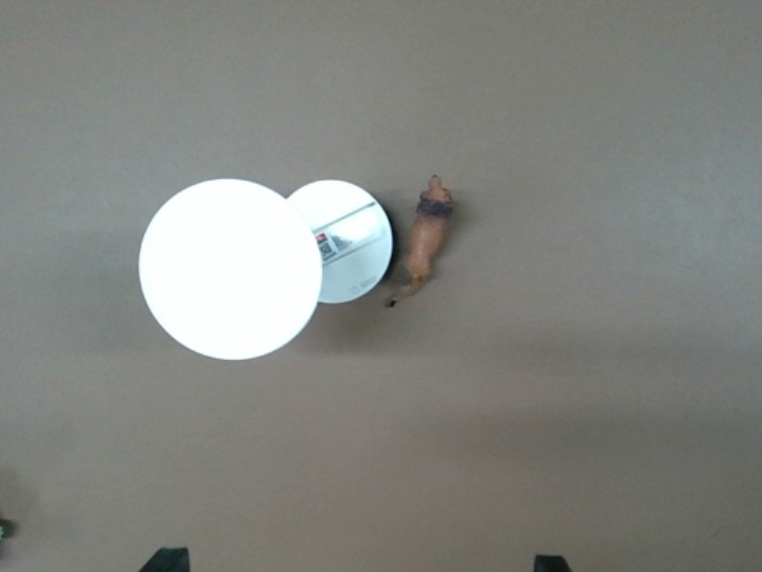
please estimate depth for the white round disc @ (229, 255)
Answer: Approximately 37.9 cm.
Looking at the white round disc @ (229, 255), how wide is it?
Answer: 11.7 cm, roughly.
